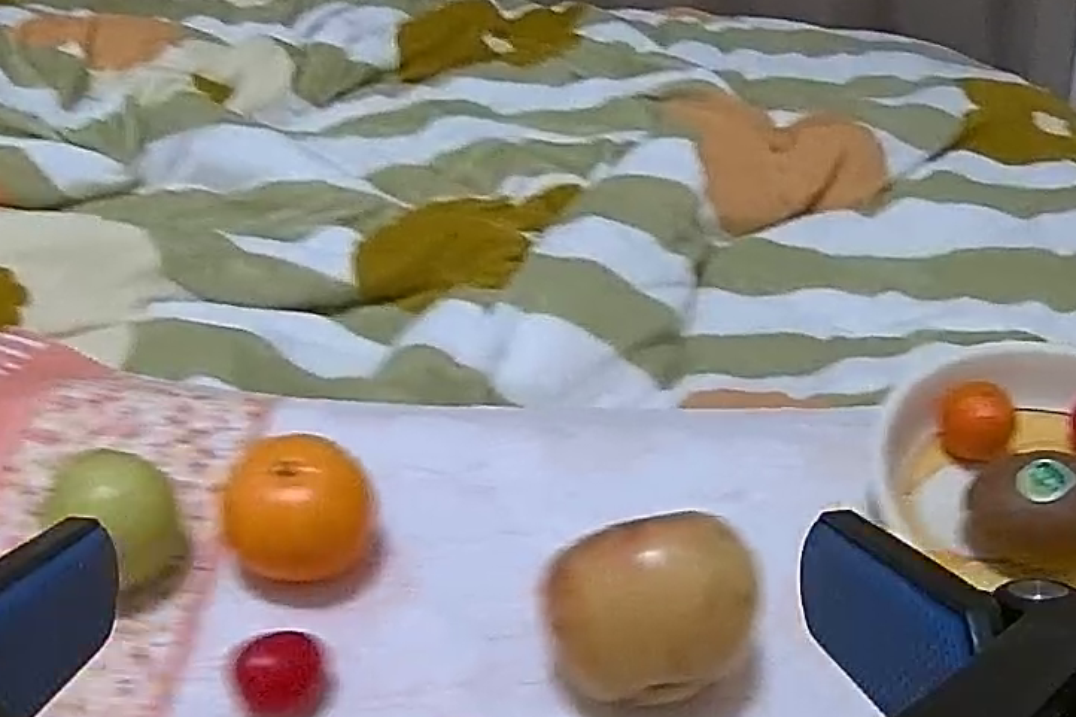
Input: Between the brownish pear and the small red fruit seen at (282, 677), which is tinier in actual size?
Output: the small red fruit
Input: To get to the small red fruit seen at (282, 677) in this view, which way must the brownish pear slide, left or right?
Output: left
